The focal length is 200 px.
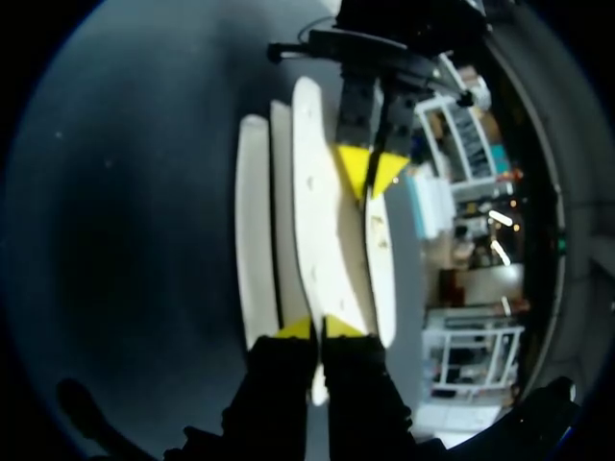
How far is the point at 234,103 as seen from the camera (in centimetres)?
13.0

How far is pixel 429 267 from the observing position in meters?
3.38

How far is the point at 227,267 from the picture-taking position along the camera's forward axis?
0.385 ft

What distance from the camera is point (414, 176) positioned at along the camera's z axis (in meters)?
1.48

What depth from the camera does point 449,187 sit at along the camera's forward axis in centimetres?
135.7

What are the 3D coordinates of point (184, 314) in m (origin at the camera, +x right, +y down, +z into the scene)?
(-0.074, 0.042, 0.092)

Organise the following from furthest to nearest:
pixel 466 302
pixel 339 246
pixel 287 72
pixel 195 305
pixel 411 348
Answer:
pixel 466 302
pixel 411 348
pixel 287 72
pixel 339 246
pixel 195 305

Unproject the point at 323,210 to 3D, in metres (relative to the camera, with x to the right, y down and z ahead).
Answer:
(0.004, -0.018, 0.131)

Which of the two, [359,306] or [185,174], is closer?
[185,174]

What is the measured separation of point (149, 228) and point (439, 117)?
119.78 inches

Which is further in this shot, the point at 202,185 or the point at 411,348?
the point at 411,348

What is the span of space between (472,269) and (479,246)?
0.42 meters

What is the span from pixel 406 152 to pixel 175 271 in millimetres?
168

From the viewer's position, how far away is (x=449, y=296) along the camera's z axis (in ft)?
10.19

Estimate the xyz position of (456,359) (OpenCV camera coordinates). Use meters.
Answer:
(2.316, 1.997, 2.366)

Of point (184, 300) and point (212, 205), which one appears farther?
point (212, 205)

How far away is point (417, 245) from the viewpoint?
443mm

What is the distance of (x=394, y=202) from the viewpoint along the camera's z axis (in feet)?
1.16

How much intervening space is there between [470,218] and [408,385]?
357.2cm

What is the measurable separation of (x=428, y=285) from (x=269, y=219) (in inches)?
154.52

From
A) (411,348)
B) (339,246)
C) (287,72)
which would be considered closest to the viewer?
(339,246)

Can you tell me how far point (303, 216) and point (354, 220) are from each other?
0.06 metres

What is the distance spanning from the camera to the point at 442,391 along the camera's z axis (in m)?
2.44
